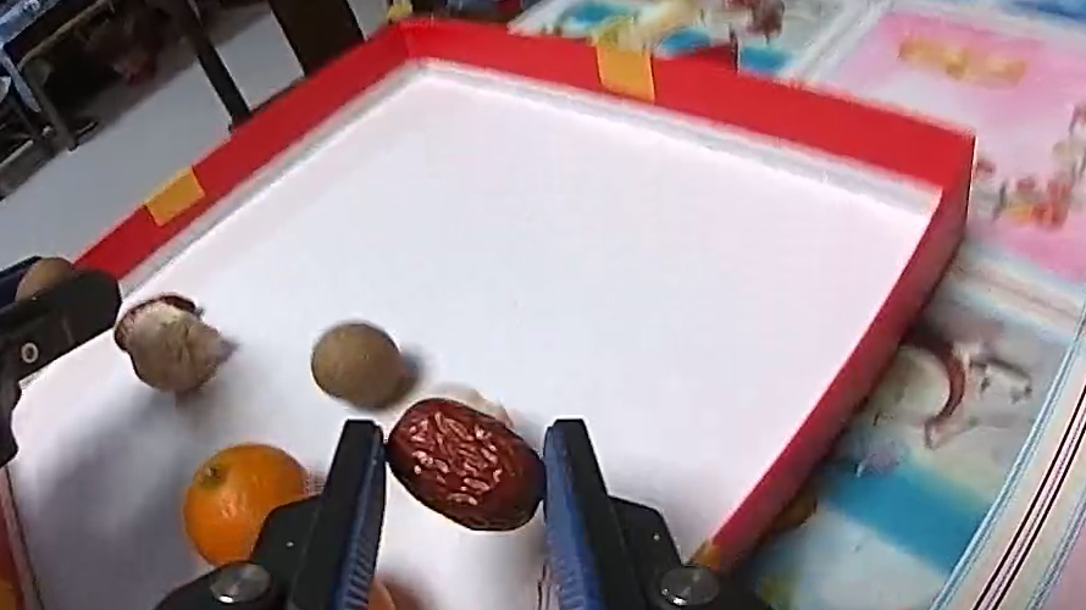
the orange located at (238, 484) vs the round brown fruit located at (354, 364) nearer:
the orange
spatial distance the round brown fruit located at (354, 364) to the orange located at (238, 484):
4 centimetres
